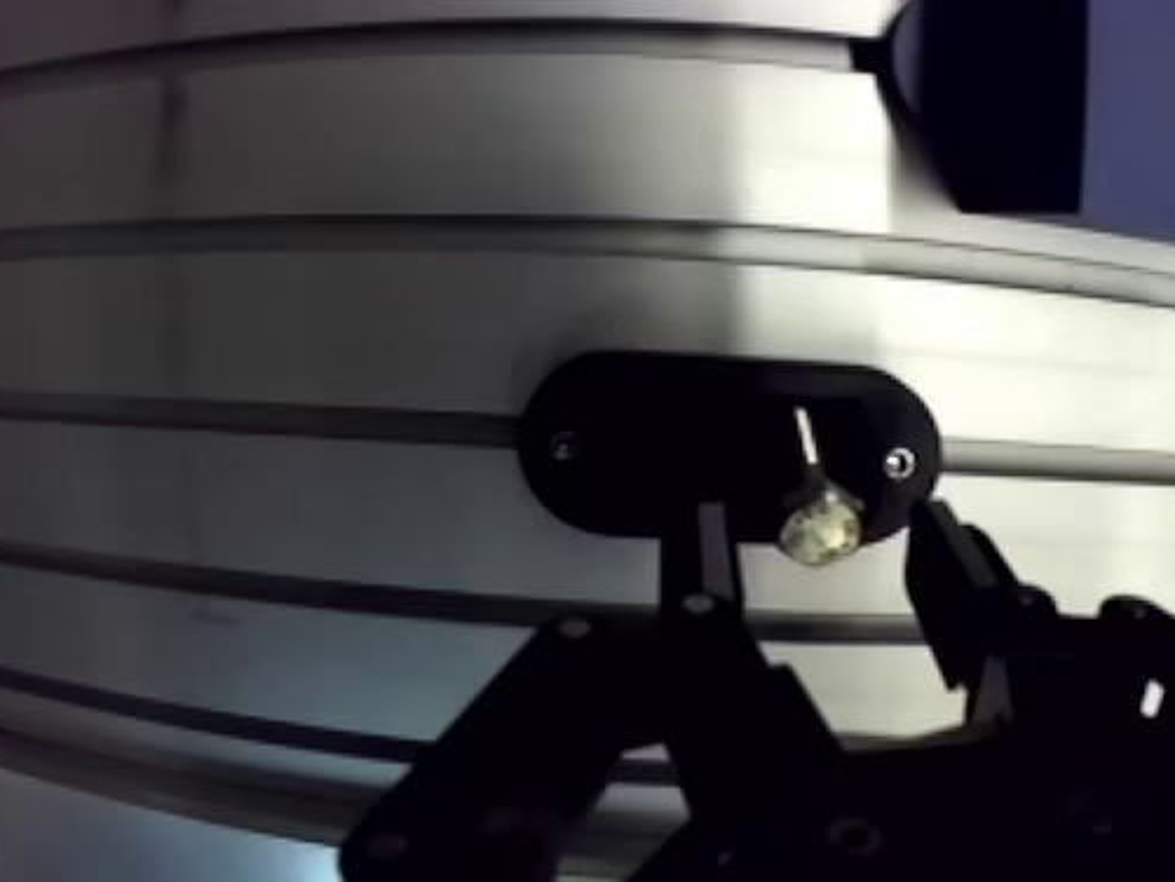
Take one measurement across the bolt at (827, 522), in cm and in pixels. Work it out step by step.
Actual size ≈ 1.7 cm
Opposite edges: (807, 564), (843, 491)
Apparent size = sqrt((843 - 807)^2 + (564 - 491)^2) = 81 px
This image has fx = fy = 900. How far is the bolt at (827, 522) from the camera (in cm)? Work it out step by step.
Distance from the camera = focal length * actual size / apparent size = 900 * 1.7 / 81 = 18.9 cm
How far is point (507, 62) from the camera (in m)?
0.203
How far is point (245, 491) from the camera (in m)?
0.232
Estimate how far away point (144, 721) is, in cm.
25.3
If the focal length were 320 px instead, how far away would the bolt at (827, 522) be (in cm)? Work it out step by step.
Distance from the camera = focal length * actual size / apparent size = 320 * 1.7 / 81 = 6.7 cm
